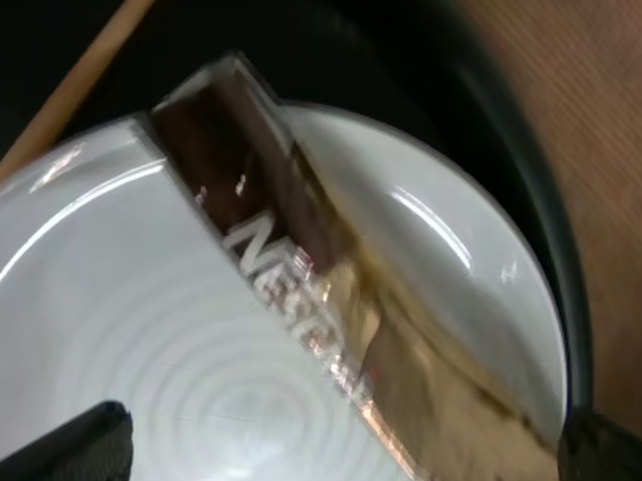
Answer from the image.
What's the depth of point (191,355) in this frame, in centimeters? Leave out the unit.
14.9

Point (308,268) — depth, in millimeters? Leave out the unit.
103

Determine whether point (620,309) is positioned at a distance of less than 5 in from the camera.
No.

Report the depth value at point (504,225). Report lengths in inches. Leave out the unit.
5.4

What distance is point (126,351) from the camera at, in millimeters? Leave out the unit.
145

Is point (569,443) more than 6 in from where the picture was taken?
No.

